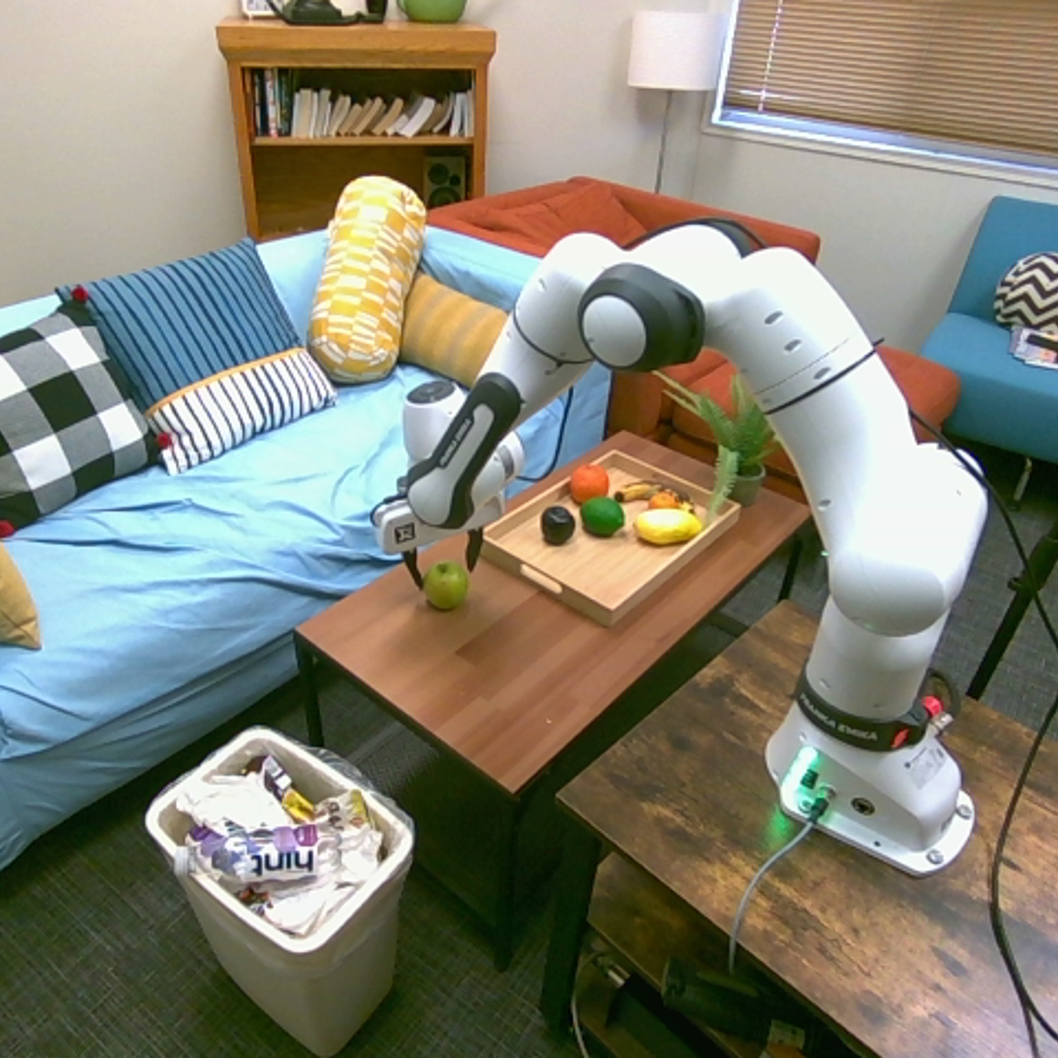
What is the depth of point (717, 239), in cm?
84.0
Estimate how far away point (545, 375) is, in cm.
97.9
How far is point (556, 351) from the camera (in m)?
0.959
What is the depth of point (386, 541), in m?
1.283
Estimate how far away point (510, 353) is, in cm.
98.3
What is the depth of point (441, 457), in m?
1.072
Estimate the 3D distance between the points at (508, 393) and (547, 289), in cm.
12.2
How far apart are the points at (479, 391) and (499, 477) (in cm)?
16.5
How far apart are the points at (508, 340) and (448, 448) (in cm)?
15.2
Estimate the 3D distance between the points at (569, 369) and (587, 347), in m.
0.036
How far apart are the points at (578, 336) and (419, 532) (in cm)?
45.9
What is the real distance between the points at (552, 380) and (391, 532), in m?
0.397
